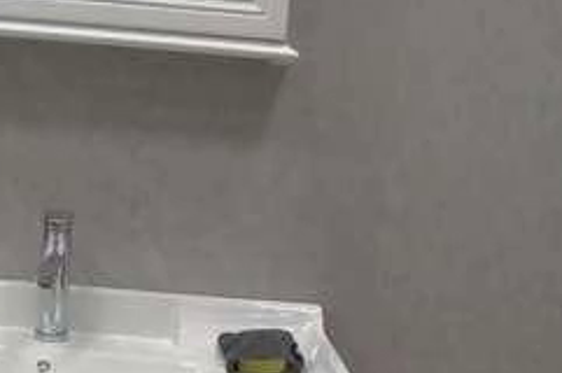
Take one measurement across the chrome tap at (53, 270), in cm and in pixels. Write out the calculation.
Actual size ≈ 17.7 cm
Edge pixels: (51, 341), (55, 211)
Apparent size = √((55 - 51)² + (341 - 211)²) = 130 px
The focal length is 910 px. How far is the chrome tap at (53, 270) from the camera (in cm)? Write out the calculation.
Depth = focal length · actual size / apparent size = 910 · 17.7 / 130 = 123.9 cm
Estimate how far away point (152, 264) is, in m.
1.28
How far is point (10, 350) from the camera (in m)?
1.18
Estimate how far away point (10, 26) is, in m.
1.17
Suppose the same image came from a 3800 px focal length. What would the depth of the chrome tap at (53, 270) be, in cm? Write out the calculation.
Depth = focal length · actual size / apparent size = 3800 · 17.7 / 130 = 517.4 cm
